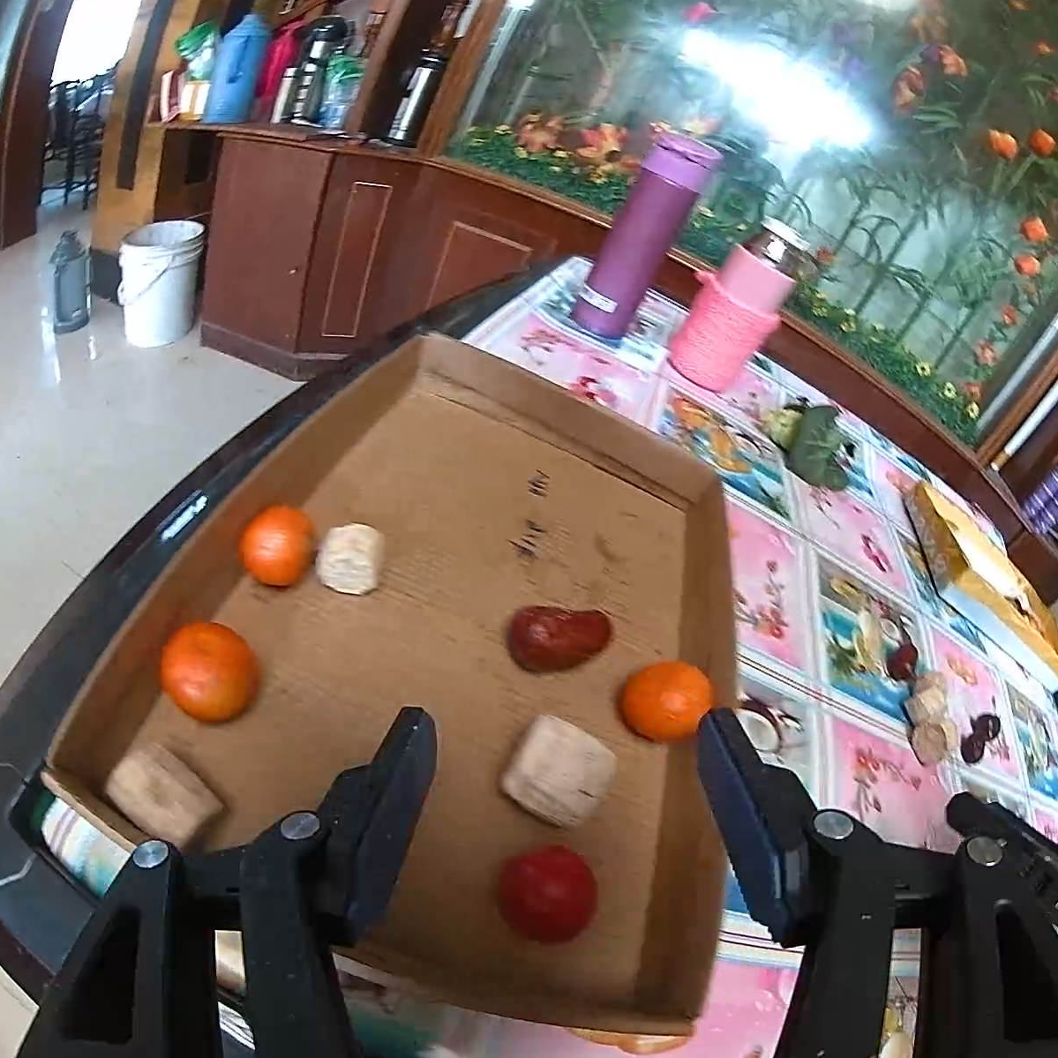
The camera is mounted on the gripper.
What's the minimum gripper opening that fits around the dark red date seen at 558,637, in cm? Roughly 2.7 centimetres
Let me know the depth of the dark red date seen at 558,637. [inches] Roughly 8.2 inches
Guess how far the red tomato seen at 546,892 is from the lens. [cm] Roughly 14.2 centimetres
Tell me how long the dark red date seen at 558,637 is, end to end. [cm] Roughly 4.5 centimetres
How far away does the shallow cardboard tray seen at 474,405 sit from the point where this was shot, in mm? Roughly 323 millimetres
